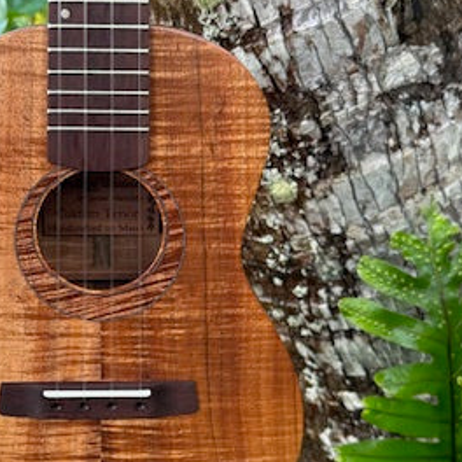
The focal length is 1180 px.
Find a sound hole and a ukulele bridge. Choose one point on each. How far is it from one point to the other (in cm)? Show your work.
Sound hole: pixel (100, 230), depth ≈ 69.6 cm
Ukulele bridge: pixel (97, 399), depth ≈ 66.3 cm
Gap across the image ≈ 9.7 cm
Depth gap = 69.6 - 66.3 = 3.3 cm
Total distance = √(gap across the image² + depth gap²) = √(9.7² + 3.3²) = 10.2 cm
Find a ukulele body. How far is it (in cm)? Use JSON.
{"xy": [100, 322], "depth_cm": 66.3}
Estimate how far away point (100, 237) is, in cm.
69.7
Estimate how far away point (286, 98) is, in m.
0.745
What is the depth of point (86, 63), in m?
0.653
